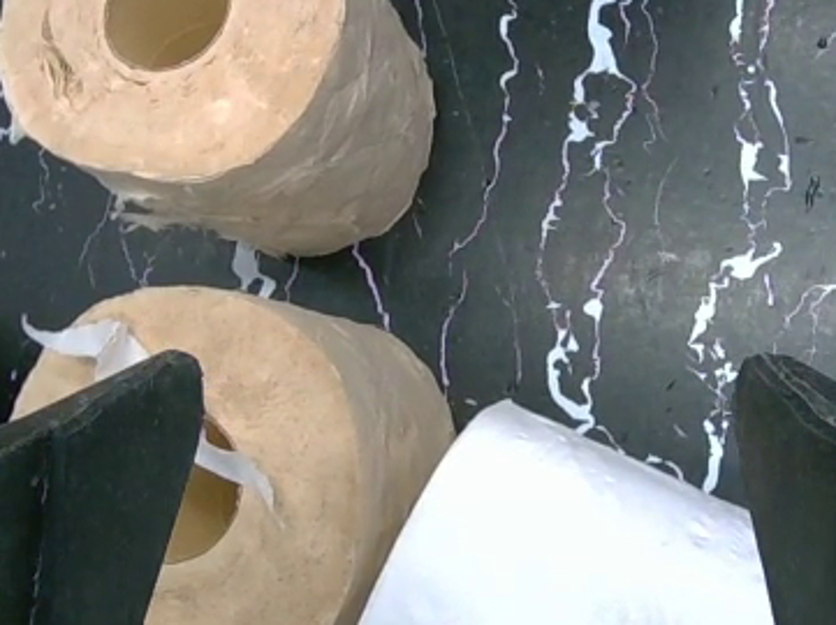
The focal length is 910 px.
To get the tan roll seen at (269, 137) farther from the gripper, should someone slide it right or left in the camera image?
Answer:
left
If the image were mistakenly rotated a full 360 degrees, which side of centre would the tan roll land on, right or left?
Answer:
left
